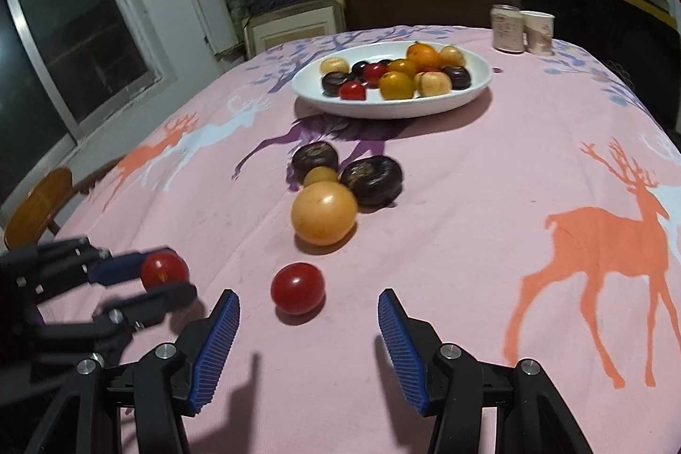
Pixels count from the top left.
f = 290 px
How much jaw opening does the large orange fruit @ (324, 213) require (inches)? approximately 1.6 in
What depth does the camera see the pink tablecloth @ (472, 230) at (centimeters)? approximately 16.7 cm
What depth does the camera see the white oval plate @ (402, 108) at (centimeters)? approximately 23.9 cm
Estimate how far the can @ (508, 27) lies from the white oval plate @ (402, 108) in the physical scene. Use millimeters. approximately 375 mm
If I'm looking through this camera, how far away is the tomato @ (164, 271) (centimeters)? approximately 14.4 cm
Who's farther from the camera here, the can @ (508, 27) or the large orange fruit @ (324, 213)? the can
